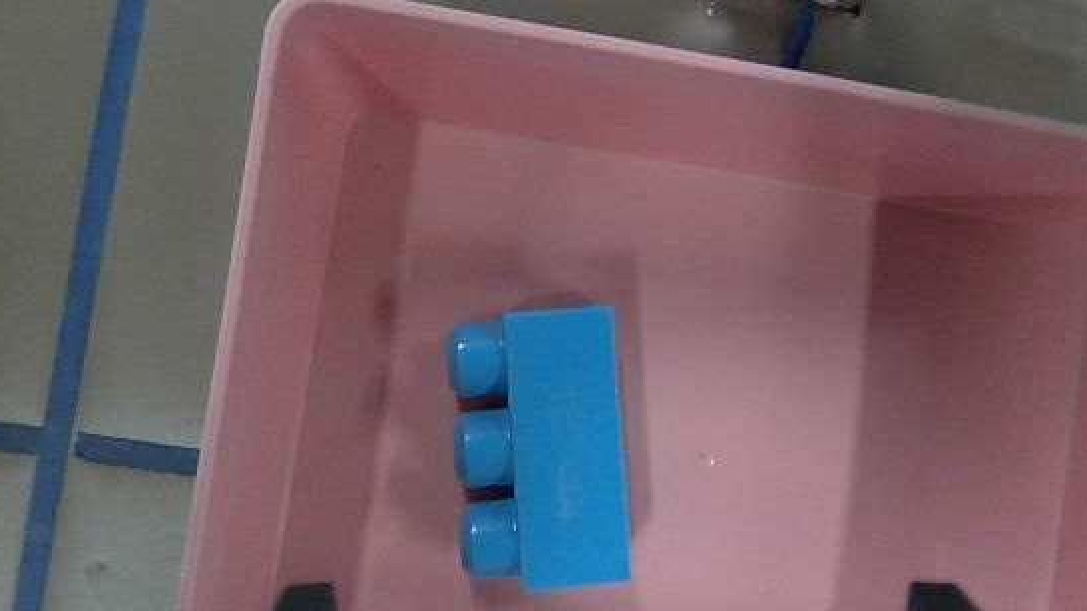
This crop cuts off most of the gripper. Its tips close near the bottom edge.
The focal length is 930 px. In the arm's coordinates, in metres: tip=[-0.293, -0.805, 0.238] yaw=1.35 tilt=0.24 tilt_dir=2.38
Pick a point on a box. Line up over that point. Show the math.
Box: at (905, 312)
Spot straight below the gripper: (538, 475)
Error right in the image ≈ 0.150 m
Error up in the image ≈ 0.055 m
Image right, in the arm's axes = (cos(yaw), sin(yaw)) = (cos(1.35), sin(1.35)) = (0.219, 0.976)
Image up, in the arm's axes = (-sin(yaw), cos(yaw)) = (-0.976, 0.219)
Move = error right × image right + error up × image up = 0.150 × (0.219, 0.976) + 0.055 × (-0.976, 0.219) = (-0.021, 0.158) m
New position = tip + move = (-0.293, -0.805) + (-0.021, 0.158) = (-0.314, -0.647) m
Distance to move = √((-0.021)² + 0.158²) = 0.159 m
Already lined up (within 0.02 m)? 0.159 ≥ 0.02, so no
